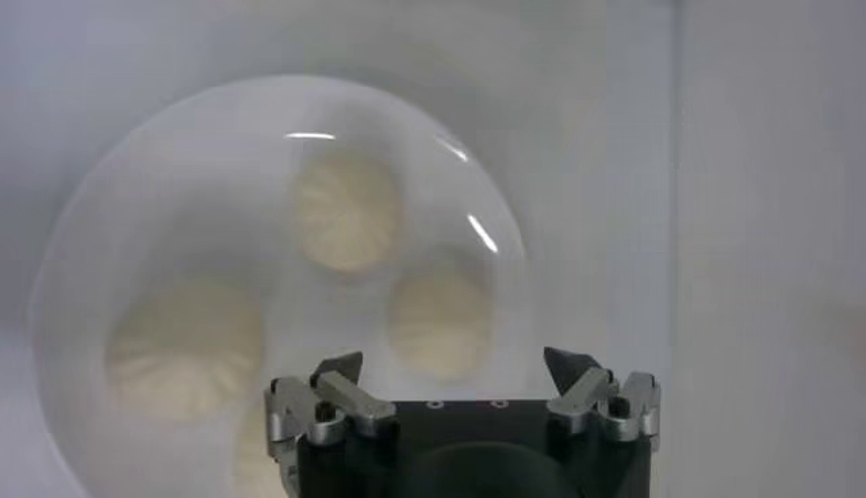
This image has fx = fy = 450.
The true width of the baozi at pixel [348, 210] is 2.9 inches.
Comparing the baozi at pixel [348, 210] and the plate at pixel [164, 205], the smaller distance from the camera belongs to the plate.
